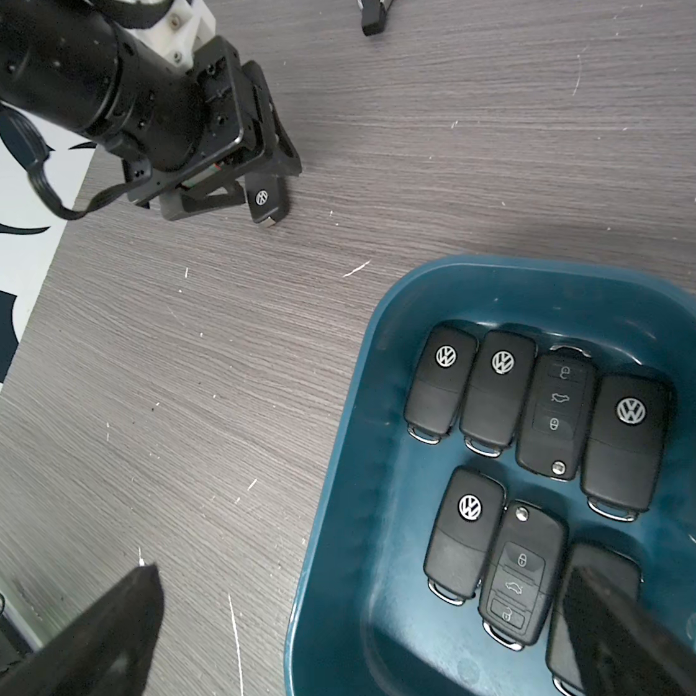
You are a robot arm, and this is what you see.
Suppose you drive the end effector forward by 10 inches. Would you still come up short of the teal storage box at pixel (347,423)?
1) Yes
2) No
Answer:
2)
Does reaching the teal storage box at pixel (347,423) mean moving the hand left or right?
1) left
2) right
Answer:
1)
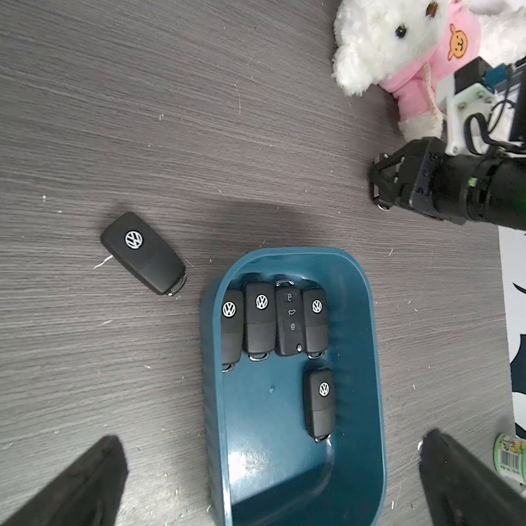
Suppose you drive the end effector forward by 4.3 inches. Would you still come up short of the box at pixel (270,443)?
1) No
2) Yes
Answer:
2)
Does reaching the loose key mean moving the hand left or right?
1) left
2) right
Answer:
1)
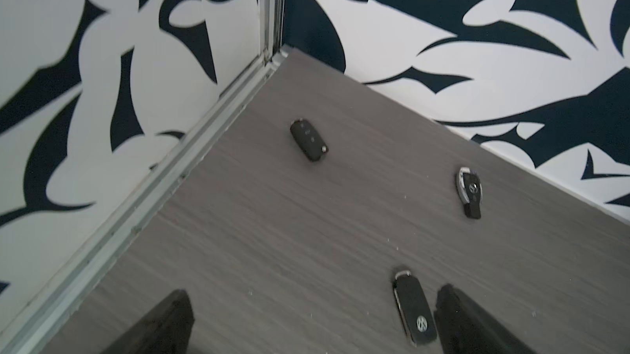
Suppose you drive the end effector forward by 8 inches. Would you still come up short of the black key at pixel (308,139)?
1) Yes
2) No
Answer:
1)
Does reaching the silver-edged key at pixel (469,192) mean moving the hand left or right?
1) left
2) right
Answer:
2)
